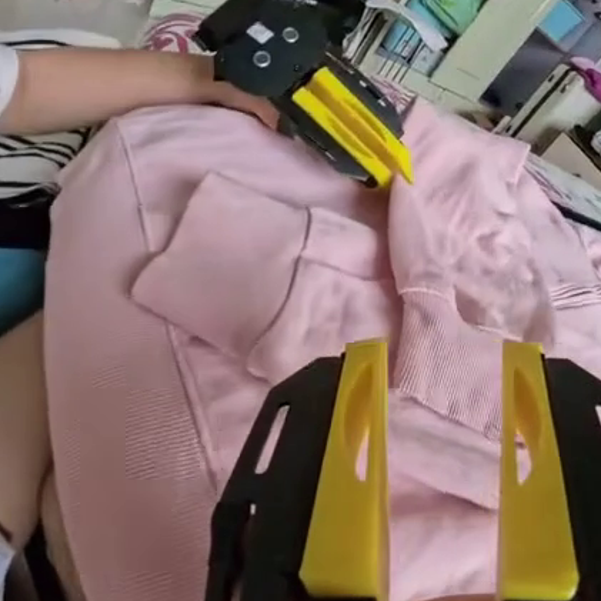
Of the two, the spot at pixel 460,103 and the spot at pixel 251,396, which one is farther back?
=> spot at pixel 460,103
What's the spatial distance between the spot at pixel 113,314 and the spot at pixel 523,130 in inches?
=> 133.7
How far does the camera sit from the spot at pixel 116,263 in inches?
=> 11.8
